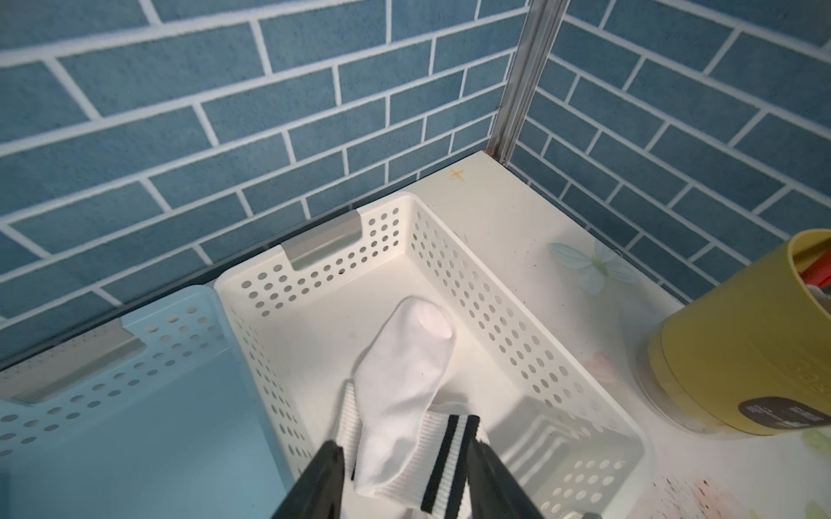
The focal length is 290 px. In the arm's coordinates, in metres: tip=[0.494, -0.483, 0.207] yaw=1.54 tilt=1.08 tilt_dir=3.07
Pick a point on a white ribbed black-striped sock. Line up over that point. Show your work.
White ribbed black-striped sock: at (428, 487)
Where the gripper would land: (391, 473)
Gap right in the picture ~ 0.027 m
Gap up in the picture ~ -0.009 m
Picture right, in the arm's axes = (cos(yaw), sin(yaw)) = (cos(1.54), sin(1.54)) = (0.031, 1.000)
Picture up, in the arm's axes = (-sin(yaw), cos(yaw)) = (-1.000, 0.031)
Move = gap right * picture right + gap up * picture up = 0.027 * (0.031, 1.000) + (-0.009) * (-1.000, 0.031) = (0.010, 0.027) m
Target = tip + move = (0.494, -0.483) + (0.010, 0.027) = (0.504, -0.456) m
Distance to move = sqrt(0.010**2 + 0.027**2) = 0.029 m
Lined up already (within 0.02 m)? 0.029 >= 0.02, so no
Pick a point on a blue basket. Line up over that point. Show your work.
Blue basket: at (148, 440)
Where the gripper would land: (391, 473)
Gap right in the picture ~ -0.205 m
Gap up in the picture ~ 0.023 m
Picture right, in the arm's axes = (cos(yaw), sin(yaw)) = (cos(1.54), sin(1.54)) = (0.031, 1.000)
Picture up, in the arm's axes = (-sin(yaw), cos(yaw)) = (-1.000, 0.031)
Move = gap right * picture right + gap up * picture up = -0.205 * (0.031, 1.000) + 0.023 * (-1.000, 0.031) = (-0.029, -0.204) m
Target = tip + move = (0.494, -0.483) + (-0.029, -0.204) = (0.465, -0.687) m
Distance to move = sqrt((-0.029)**2 + (-0.204)**2) = 0.206 m
Lined up already (within 0.02 m)? 0.206 >= 0.02, so no
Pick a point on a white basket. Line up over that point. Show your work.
White basket: at (310, 298)
Where the gripper would land: (391, 473)
Gap right in the picture ~ -0.093 m
Gap up in the picture ~ 0.152 m
Picture right, in the arm's axes = (cos(yaw), sin(yaw)) = (cos(1.54), sin(1.54)) = (0.031, 1.000)
Picture up, in the arm's axes = (-sin(yaw), cos(yaw)) = (-1.000, 0.031)
Move = gap right * picture right + gap up * picture up = -0.093 * (0.031, 1.000) + 0.152 * (-1.000, 0.031) = (-0.155, -0.088) m
Target = tip + move = (0.494, -0.483) + (-0.155, -0.088) = (0.339, -0.571) m
Distance to move = sqrt((-0.155)**2 + (-0.088)**2) = 0.178 m
Lined up already (within 0.02 m)? 0.178 >= 0.02, so no
